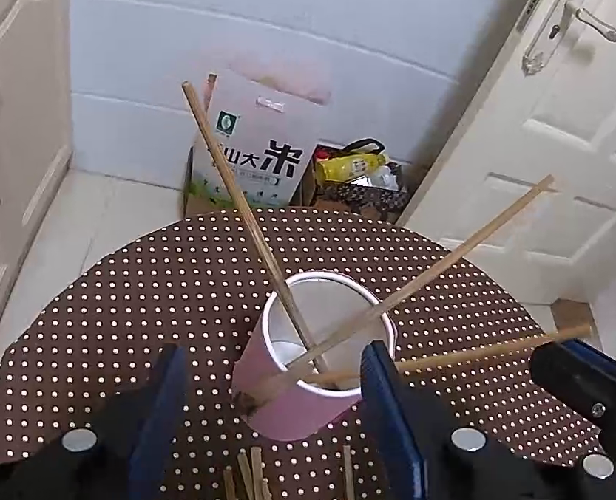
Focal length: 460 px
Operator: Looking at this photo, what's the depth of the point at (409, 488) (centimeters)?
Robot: 7.4 cm
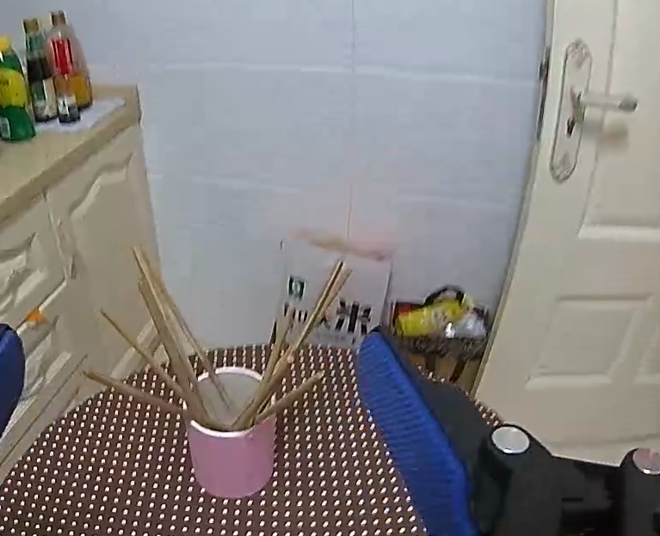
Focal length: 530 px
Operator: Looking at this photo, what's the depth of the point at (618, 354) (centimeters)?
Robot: 115.2 cm
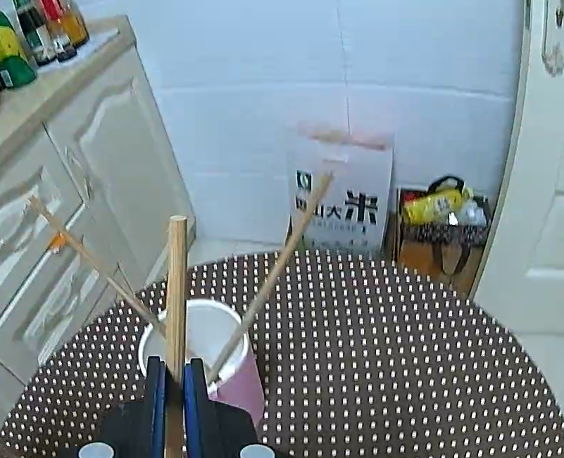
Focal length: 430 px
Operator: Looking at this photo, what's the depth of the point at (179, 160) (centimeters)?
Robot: 129.8 cm
